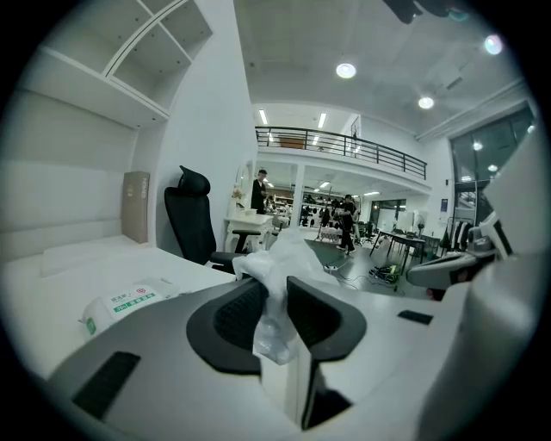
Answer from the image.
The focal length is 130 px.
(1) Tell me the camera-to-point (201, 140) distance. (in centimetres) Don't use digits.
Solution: Seventy-nine centimetres
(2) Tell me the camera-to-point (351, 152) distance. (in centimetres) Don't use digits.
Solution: Three hundred fifty-six centimetres
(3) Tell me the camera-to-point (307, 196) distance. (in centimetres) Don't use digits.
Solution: Four hundred nine centimetres
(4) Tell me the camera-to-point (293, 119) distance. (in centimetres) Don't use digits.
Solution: Four hundred nine centimetres
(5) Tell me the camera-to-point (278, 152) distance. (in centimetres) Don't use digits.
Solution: Three hundred sixty-eight centimetres
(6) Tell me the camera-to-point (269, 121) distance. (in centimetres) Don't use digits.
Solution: Four hundred thirty centimetres
